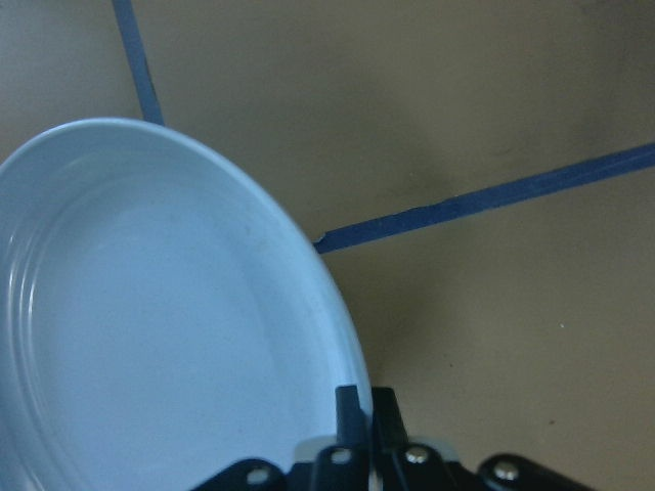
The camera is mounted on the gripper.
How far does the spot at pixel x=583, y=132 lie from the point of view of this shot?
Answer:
That's 21 centimeters.
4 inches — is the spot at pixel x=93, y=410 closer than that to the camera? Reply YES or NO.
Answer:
NO
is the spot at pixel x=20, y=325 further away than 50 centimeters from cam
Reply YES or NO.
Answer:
NO
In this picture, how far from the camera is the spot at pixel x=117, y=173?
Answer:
Close to 20 centimeters.
